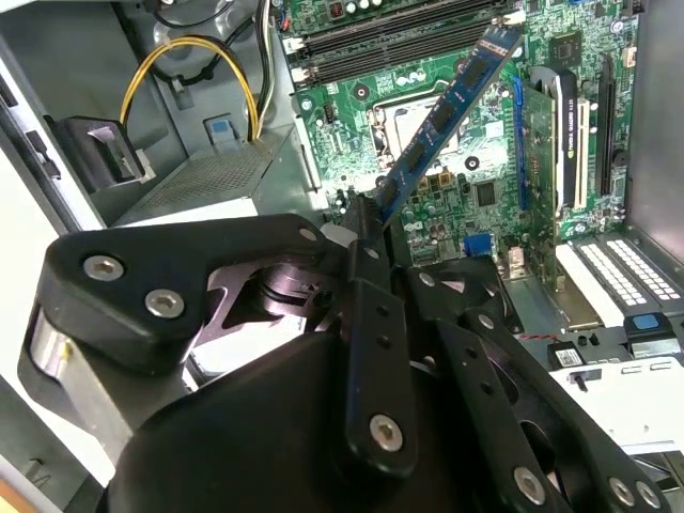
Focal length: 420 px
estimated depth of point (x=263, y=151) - 0.292 m.
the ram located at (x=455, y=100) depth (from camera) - 0.147 m.
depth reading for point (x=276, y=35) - 0.307 m.
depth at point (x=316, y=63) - 0.309 m.
